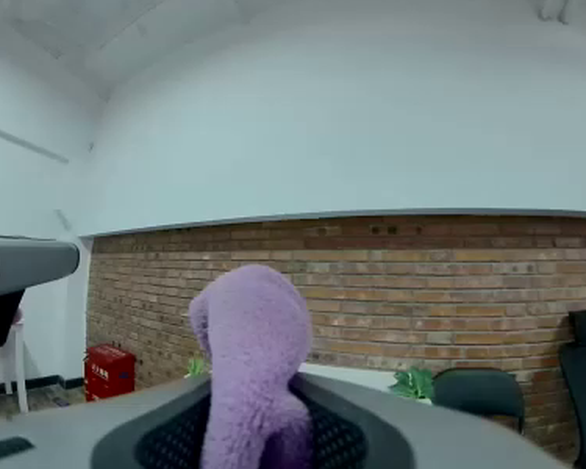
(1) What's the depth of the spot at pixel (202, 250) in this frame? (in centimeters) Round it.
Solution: 131 cm
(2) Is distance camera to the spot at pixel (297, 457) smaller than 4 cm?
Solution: no
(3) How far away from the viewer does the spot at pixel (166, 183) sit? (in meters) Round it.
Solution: 1.32 m
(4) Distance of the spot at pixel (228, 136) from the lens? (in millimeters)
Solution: 1234 mm
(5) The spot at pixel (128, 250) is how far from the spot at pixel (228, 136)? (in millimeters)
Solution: 1157 mm
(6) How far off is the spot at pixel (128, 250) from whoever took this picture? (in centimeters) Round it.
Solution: 153 cm
